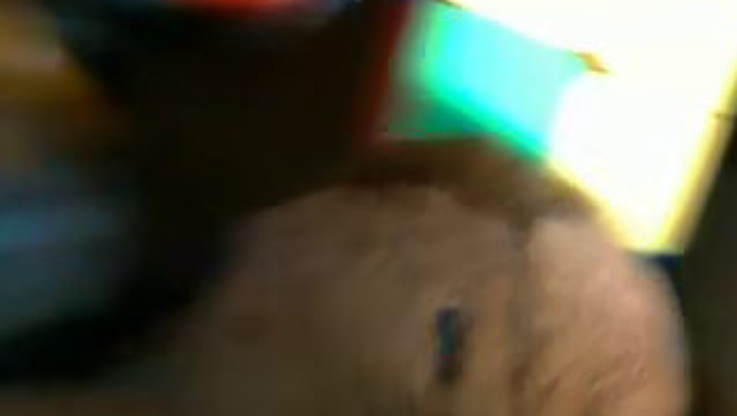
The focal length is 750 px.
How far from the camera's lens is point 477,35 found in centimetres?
11.4

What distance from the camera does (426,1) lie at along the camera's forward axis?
4.43 inches

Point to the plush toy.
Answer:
(430, 368)

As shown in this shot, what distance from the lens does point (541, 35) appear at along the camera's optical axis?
0.114 metres

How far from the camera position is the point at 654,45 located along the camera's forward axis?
0.381 feet

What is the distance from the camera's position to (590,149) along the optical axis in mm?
117

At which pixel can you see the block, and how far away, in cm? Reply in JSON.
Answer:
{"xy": [615, 91], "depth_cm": 11.6}

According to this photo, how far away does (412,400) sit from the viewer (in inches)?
3.70

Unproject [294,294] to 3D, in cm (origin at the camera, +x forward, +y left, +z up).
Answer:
(10.5, 0.9, -1.2)

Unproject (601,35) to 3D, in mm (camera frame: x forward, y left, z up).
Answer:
(115, -37, 27)

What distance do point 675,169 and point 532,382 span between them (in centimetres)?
4.9

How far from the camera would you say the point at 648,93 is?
0.384ft

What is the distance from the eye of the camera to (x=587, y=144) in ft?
0.383
